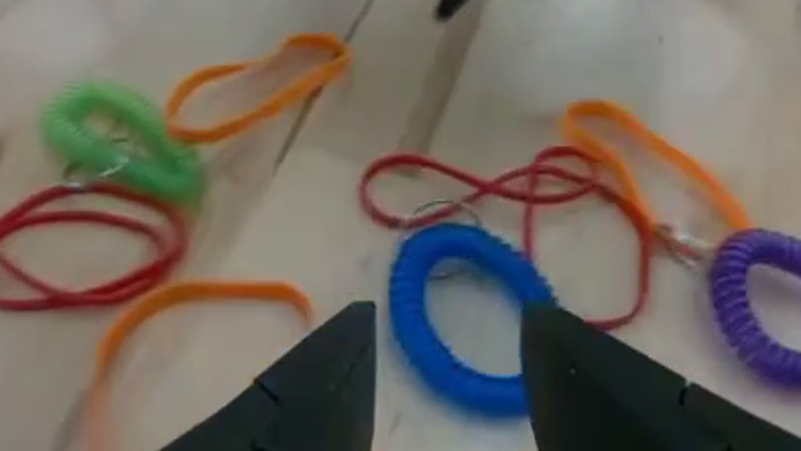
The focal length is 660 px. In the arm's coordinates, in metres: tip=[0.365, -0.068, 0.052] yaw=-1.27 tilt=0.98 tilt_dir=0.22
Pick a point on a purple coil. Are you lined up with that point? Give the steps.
Purple coil: at (797, 368)
Going straight down, the gripper lands at: (402, 445)
Offset right in the image ≈ 0.108 m
Offset up in the image ≈ 0.021 m
Image right, in the arm's axes = (cos(yaw), sin(yaw)) = (cos(-1.27), sin(-1.27)) = (0.296, -0.955)
Image up, in the arm's axes = (-sin(yaw), cos(yaw)) = (0.955, 0.296)
Move = offset right · image right + offset up · image up = 0.108 · (0.296, -0.955) + 0.021 · (0.955, 0.296) = (0.052, -0.097) m
Goal = tip + move = (0.365, -0.068) + (0.052, -0.097) = (0.417, -0.165) m
Length of the move = √(0.052² + (-0.097)²) = 0.110 m
Lined up (within 0.02 m)? 0.110 ≥ 0.02, so no
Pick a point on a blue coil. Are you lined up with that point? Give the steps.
Blue coil: at (480, 393)
Going straight down, the gripper lands at: (402, 445)
Offset right in the image ≈ 0.019 m
Offset up in the image ≈ 0.012 m
Image right, in the arm's axes = (cos(yaw), sin(yaw)) = (cos(-1.27), sin(-1.27)) = (0.296, -0.955)
Image up, in the arm's axes = (-sin(yaw), cos(yaw)) = (0.955, 0.296)
Move = offset right · image right + offset up · image up = 0.019 · (0.296, -0.955) + 0.012 · (0.955, 0.296) = (0.017, -0.015) m
Goal = tip + move = (0.365, -0.068) + (0.017, -0.015) = (0.382, -0.083) m
Length of the move = √(0.017² + (-0.015)²) = 0.023 m
Lined up (within 0.02 m)? 0.023 ≥ 0.02, so no
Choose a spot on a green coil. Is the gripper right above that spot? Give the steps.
Green coil: at (155, 165)
Going straight down, the gripper lands at: (402, 445)
Offset right in the image ≈ -0.077 m
Offset up in the image ≈ 0.080 m
Image right, in the arm's axes = (cos(yaw), sin(yaw)) = (cos(-1.27), sin(-1.27)) = (0.296, -0.955)
Image up, in the arm's axes = (-sin(yaw), cos(yaw)) = (0.955, 0.296)
Move = offset right · image right + offset up · image up = -0.077 · (0.296, -0.955) + 0.080 · (0.955, 0.296) = (0.054, 0.097) m
Goal = tip + move = (0.365, -0.068) + (0.054, 0.097) = (0.419, 0.029) m
Length of the move = √(0.054² + 0.097²) = 0.111 m
Lined up (within 0.02 m)? 0.111 ≥ 0.02, so no
